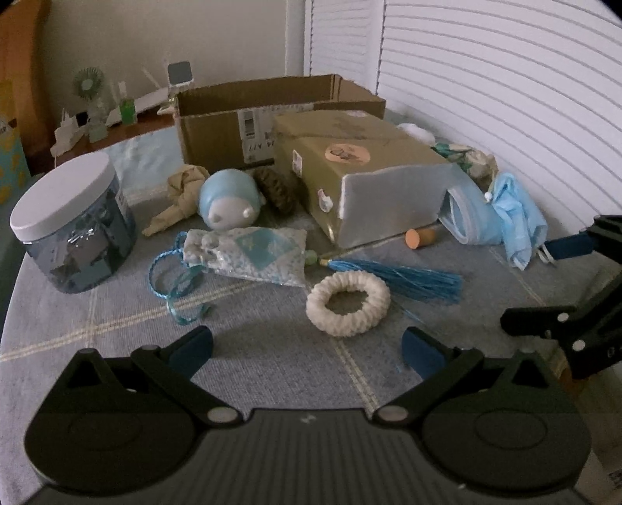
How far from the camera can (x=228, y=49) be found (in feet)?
2.40

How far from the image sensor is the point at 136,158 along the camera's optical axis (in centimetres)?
31.7

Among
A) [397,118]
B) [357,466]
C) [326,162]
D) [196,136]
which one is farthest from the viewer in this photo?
[397,118]

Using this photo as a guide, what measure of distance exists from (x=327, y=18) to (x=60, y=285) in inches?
34.47

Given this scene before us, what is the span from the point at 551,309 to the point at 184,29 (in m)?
1.04

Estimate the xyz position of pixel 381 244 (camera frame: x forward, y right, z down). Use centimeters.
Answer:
(20.4, 5.2, -1.2)

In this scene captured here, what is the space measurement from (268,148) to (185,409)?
0.26 metres

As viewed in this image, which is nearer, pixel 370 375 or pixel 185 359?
pixel 185 359

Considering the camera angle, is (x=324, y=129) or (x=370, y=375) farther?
(x=324, y=129)

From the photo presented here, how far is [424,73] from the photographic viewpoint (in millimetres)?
382

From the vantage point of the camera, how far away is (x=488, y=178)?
9.36 inches

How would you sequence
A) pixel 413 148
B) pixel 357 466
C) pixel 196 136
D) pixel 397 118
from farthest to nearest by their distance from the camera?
pixel 397 118, pixel 196 136, pixel 413 148, pixel 357 466

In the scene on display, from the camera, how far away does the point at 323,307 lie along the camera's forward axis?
0.504ft

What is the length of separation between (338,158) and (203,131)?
142 millimetres

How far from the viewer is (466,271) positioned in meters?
0.19

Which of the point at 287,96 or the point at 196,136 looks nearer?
the point at 196,136

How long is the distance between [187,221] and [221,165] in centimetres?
7.8

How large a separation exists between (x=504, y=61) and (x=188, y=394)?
0.45 metres

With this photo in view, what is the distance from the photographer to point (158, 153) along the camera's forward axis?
0.32 m

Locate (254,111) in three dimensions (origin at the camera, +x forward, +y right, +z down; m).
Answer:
(0.239, -0.050, -0.138)

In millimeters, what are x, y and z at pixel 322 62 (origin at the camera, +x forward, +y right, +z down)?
(735, 42, -607)

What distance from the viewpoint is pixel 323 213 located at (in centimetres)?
19.6

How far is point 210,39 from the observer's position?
2.237ft
